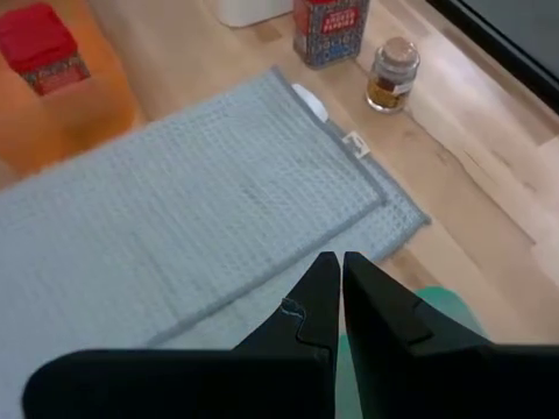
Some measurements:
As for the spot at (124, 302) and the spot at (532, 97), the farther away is the spot at (532, 97).
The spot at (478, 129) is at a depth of 346 mm.
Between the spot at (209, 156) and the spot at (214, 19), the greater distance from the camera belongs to the spot at (214, 19).
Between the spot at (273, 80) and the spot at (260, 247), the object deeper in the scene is the spot at (273, 80).
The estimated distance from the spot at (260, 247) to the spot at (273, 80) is 169 mm.
